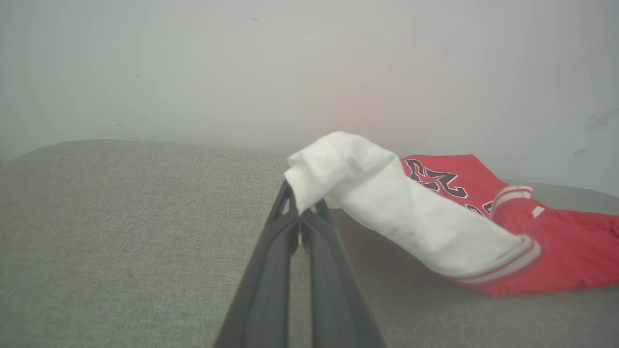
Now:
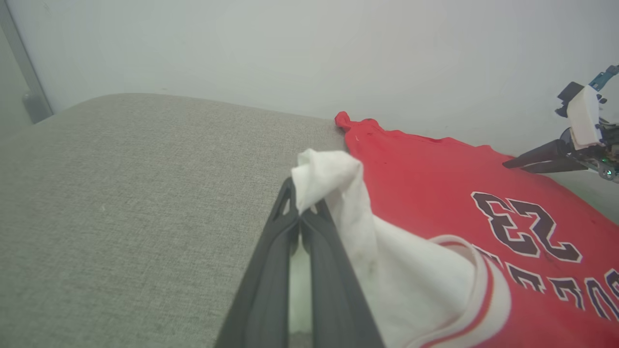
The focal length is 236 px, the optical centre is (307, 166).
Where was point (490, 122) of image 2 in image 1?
[473, 143]
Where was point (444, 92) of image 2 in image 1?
[427, 116]
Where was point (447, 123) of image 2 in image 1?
[431, 146]
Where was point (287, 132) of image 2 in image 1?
[265, 190]
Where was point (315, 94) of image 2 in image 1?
[293, 125]
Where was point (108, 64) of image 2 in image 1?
[52, 102]
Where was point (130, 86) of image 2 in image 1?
[80, 125]
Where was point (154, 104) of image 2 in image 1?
[102, 162]
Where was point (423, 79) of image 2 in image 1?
[405, 105]
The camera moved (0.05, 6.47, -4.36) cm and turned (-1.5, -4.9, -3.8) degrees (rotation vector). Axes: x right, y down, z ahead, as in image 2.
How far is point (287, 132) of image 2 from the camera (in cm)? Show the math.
Same point in image 1: (265, 190)
Lens distortion: small
Corrected for the turn = (265, 190) rotated by (1.5, 4.9, 3.8) degrees = (284, 181)
Disparity in y = 181 - 132 = 49 px
Pixels from centre = 181 - 166 = 15 px
Depth = (focal length * move down - pixels from centre * move ahead) / disparity = (236 * 6.47 - 15 * (-4.36)) / 49 = (1526.92 - (-65.4)) / 49 = 1592.32 / 49 = 32.5 cm
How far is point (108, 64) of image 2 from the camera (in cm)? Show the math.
Same point in image 1: (52, 102)
Lens distortion: too large to triangulate
Depth: about 52.1 cm
